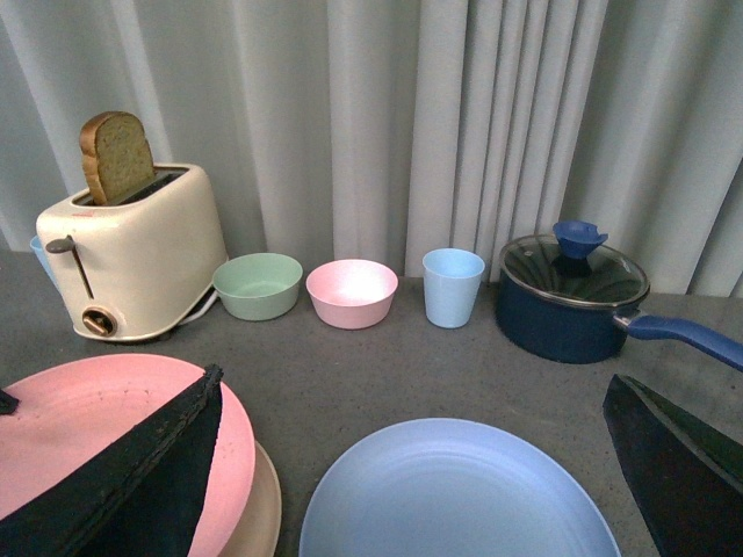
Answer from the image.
Of the two objects the light blue plate at (457, 499) and the dark blue lidded pot at (568, 296), which is at the greater distance from the gripper's fingertips?
The dark blue lidded pot.
Of the pink plate at (103, 429) and the cream plate at (261, 511), which is closer to the fingertips on the gripper?
The cream plate.
